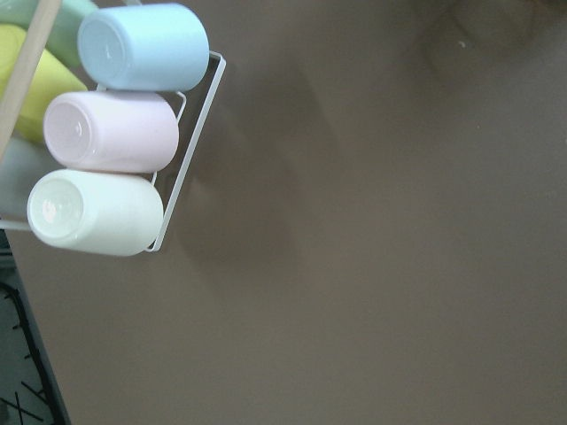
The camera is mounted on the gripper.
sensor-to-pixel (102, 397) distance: 40.6 cm.
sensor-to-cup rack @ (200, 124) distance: 41.5 cm.
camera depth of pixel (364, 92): 41.1 cm.
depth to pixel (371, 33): 41.4 cm.
